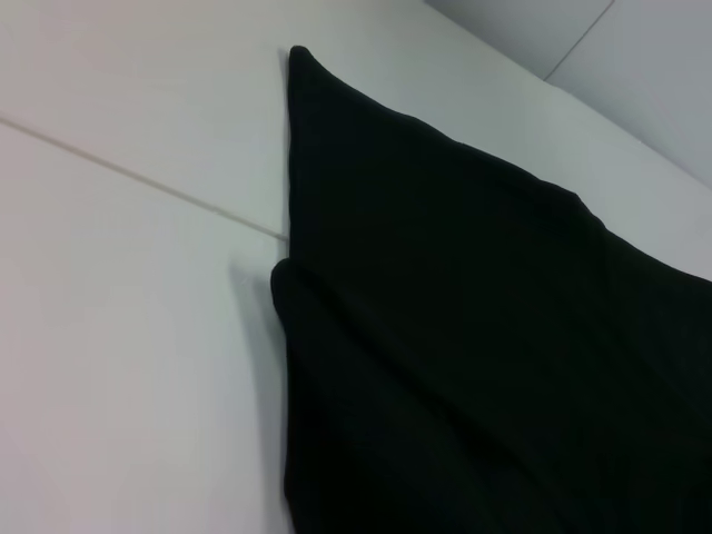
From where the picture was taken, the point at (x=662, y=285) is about 0.555 metres away.
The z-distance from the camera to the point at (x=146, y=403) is 0.210 metres.
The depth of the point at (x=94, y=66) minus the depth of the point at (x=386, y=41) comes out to -0.288 metres.
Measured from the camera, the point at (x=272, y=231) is 0.310 metres away.
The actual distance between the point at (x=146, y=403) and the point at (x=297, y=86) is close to 0.269 metres.
